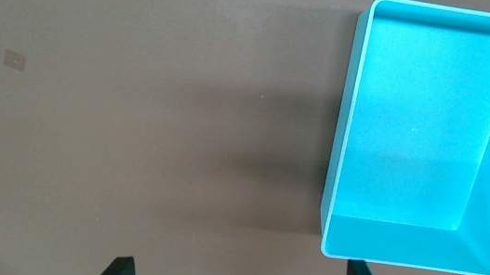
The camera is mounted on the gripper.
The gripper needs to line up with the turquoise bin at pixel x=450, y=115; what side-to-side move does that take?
10.7 in right
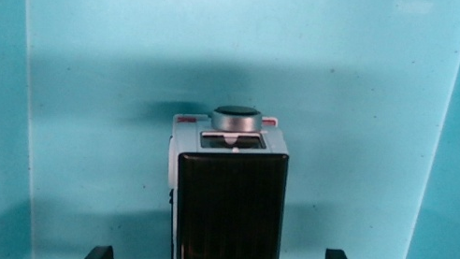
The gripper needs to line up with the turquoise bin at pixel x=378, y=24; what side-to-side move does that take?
3.1 in right
